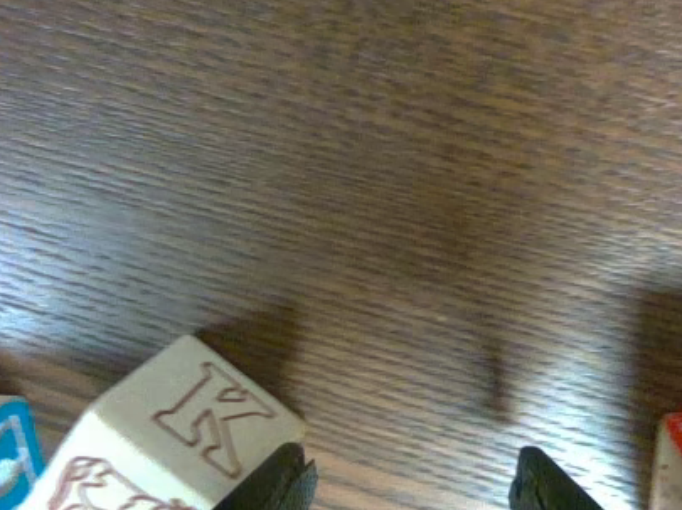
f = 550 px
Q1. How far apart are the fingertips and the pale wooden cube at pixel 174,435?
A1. Approx. 1.6 inches.

